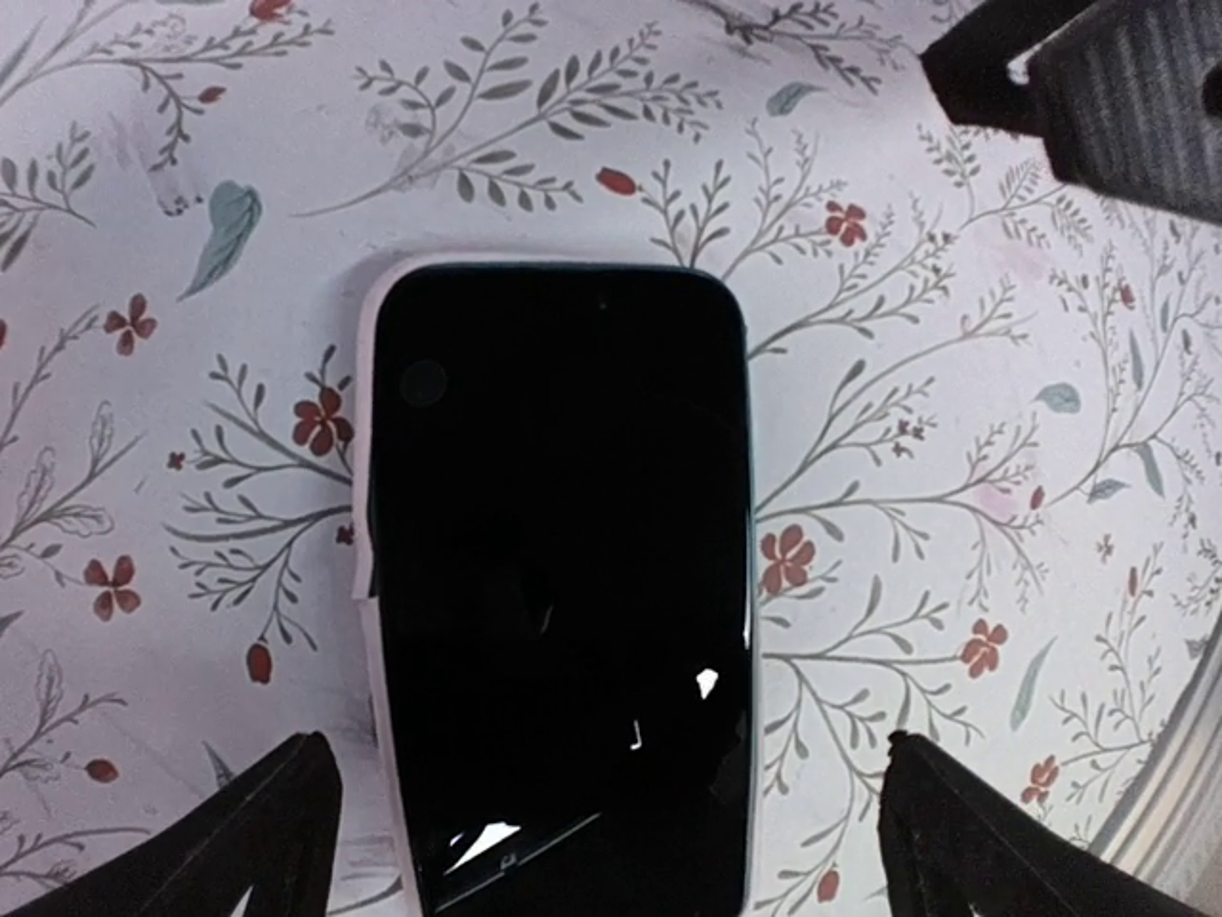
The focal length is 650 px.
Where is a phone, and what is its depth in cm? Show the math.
Position in the image: (558, 449)
Opposite edges: (376, 594), (751, 585)
Size in the image = √((751 − 376)² + (594 − 585)²) = 375 px
Physical size ≈ 7.0 cm
Depth = focal length × physical size ÷ size in the image = 650 × 7.0 ÷ 375 = 12.1 cm
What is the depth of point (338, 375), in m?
0.12
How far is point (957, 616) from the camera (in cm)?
15.4
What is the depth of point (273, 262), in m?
0.12
